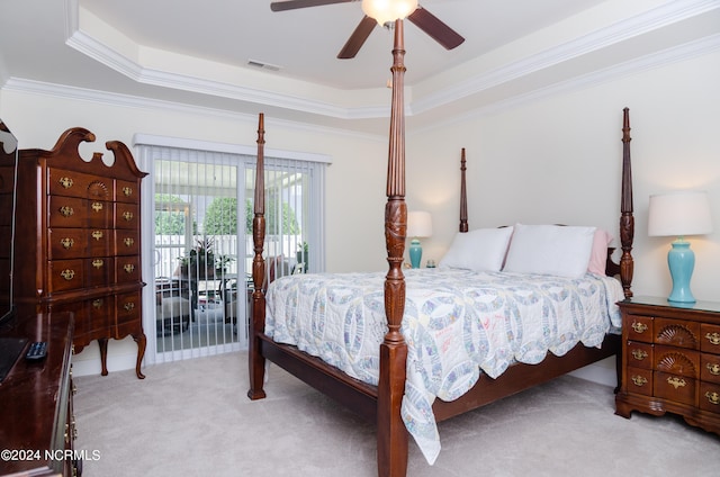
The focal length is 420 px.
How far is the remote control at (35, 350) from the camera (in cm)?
138.2
